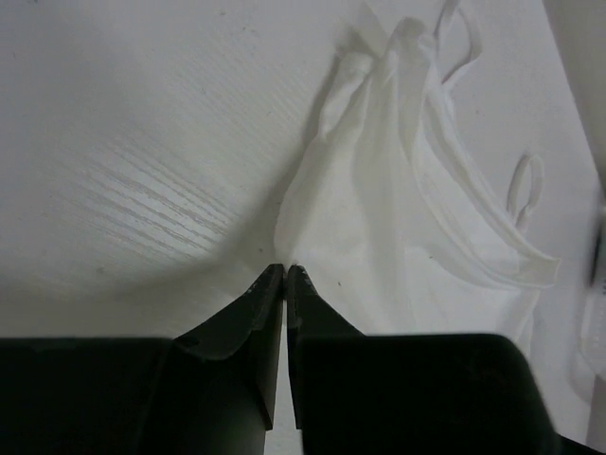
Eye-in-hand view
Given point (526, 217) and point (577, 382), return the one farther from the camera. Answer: Farther: point (577, 382)
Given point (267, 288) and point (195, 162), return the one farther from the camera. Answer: Farther: point (195, 162)
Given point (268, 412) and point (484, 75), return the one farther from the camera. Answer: Farther: point (484, 75)
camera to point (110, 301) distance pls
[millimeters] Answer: Maybe 130 millimeters.
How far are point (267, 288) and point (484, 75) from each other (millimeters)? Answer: Looks like 303 millimeters.
